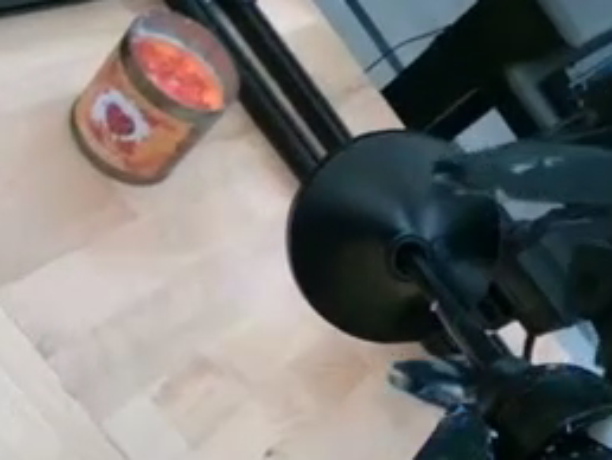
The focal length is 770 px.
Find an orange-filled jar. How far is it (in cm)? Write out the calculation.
Location: (157, 98)
Edges: (98, 167), (206, 32)
Apparent size = √((206 − 98)² + (167 − 32)²) = 173 px
True size ≈ 11.2 cm
Depth = focal length × true size ÷ apparent size = 770 × 11.2 ÷ 173 = 49.8 cm
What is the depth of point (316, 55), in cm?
71.2
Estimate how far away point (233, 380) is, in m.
0.505
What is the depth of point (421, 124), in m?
0.956
